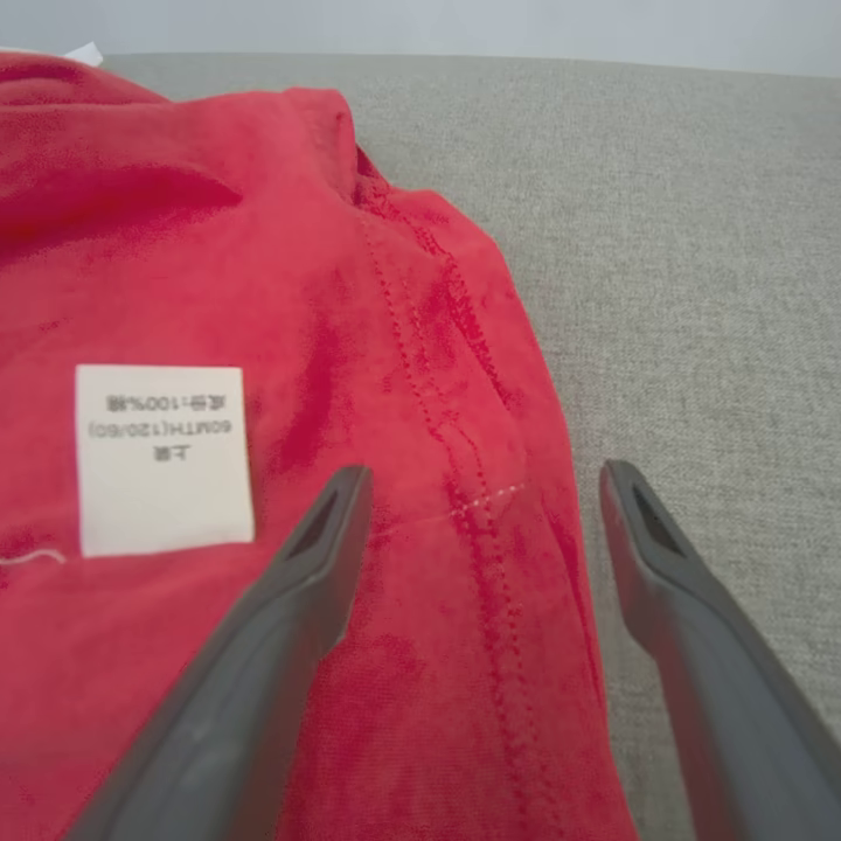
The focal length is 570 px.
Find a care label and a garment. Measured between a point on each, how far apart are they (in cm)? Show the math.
Care label: pixel (159, 412), depth ≈ 10.0 cm
Garment: pixel (29, 220), depth ≈ 12.8 cm
Difference across the image ≈ 6.9 cm
Depth difference = 12.8 - 10.0 = 2.8 cm
Total distance = √(difference across the image² + depth difference²) = √(6.9² + 2.8²) = 7.4 cm
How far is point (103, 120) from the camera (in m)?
0.135
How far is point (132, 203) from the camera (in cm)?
14.0
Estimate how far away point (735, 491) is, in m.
0.129
